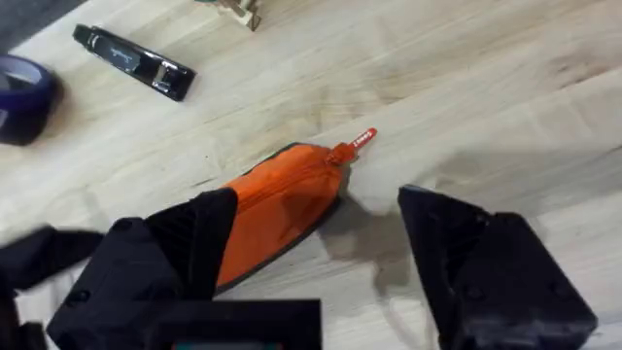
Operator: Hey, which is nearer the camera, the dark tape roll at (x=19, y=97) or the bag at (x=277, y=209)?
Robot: The bag is closer.
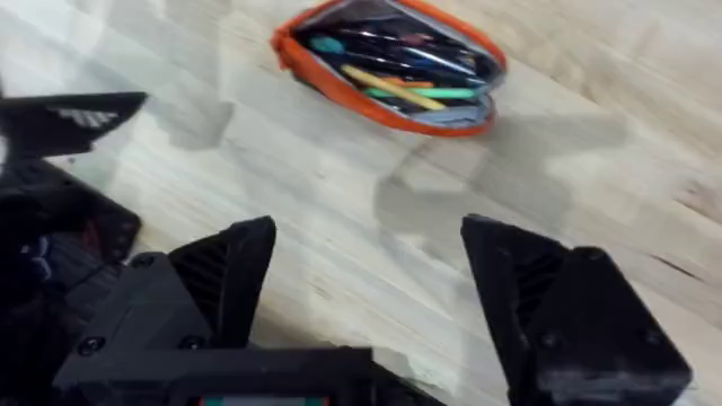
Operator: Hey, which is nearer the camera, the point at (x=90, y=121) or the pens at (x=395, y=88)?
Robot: The point at (x=90, y=121) is closer.
